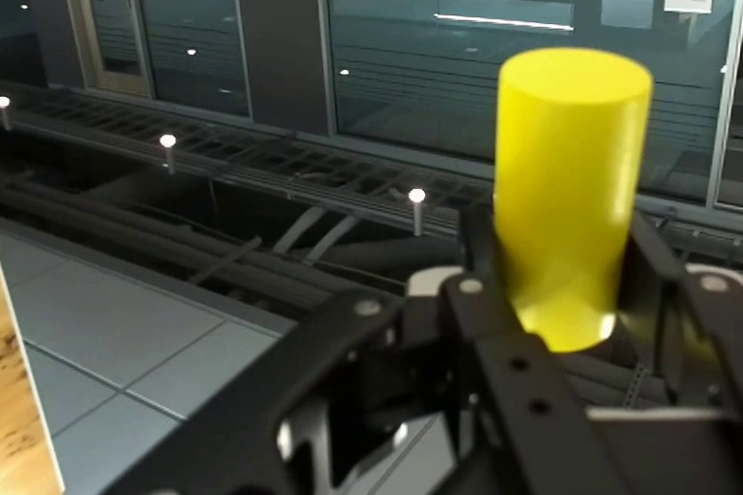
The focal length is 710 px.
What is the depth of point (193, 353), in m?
2.956
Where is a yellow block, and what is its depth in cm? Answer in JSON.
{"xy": [574, 149], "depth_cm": 13.2}
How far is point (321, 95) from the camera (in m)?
4.370
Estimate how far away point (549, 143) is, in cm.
13.3
